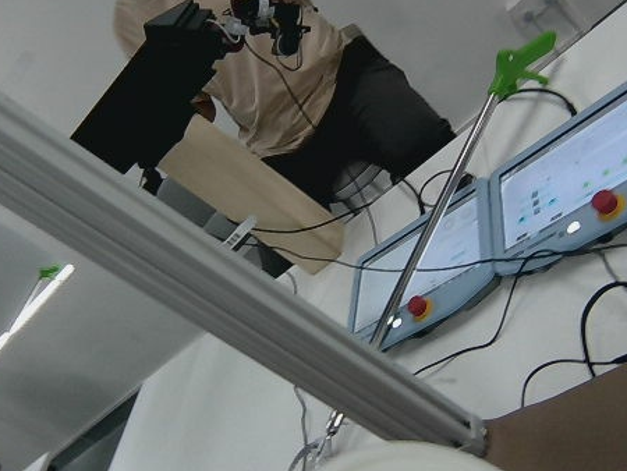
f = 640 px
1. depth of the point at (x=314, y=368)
About 538 mm.
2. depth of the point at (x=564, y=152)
About 872 mm.
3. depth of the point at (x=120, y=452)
About 1638 mm.
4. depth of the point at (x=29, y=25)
About 2455 mm.
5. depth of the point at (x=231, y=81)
About 1548 mm.
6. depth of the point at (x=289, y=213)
About 1277 mm.
